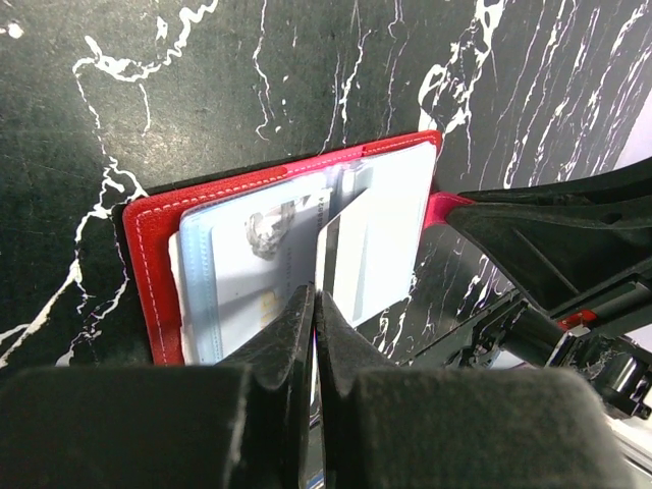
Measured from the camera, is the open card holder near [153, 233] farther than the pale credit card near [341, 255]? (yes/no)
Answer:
No.
